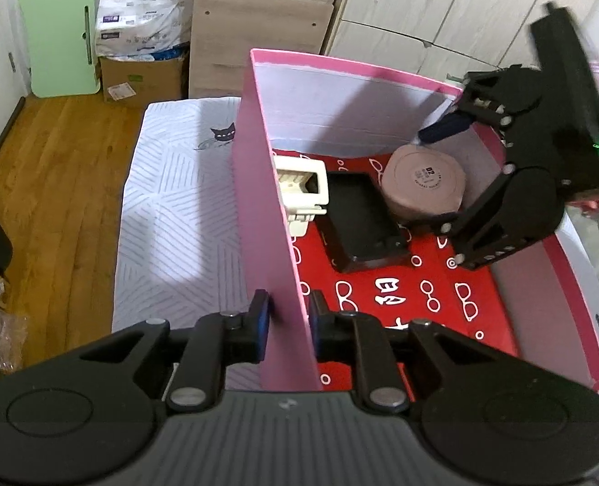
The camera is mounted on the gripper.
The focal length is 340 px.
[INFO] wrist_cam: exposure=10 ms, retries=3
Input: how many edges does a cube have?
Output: A cube has 12 edges.
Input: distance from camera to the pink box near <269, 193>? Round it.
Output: The camera is 0.17 m from the pink box near <269, 193>.
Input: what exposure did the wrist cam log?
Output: The logged exposure was 10 ms.
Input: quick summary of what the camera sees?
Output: A gripper's jaws are at the wall of a pink box holding a few small items on a red patterned lining, with another black robot arm reaching in from the right.
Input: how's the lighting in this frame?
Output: bright, with some shadows
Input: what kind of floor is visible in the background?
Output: brown wood floor
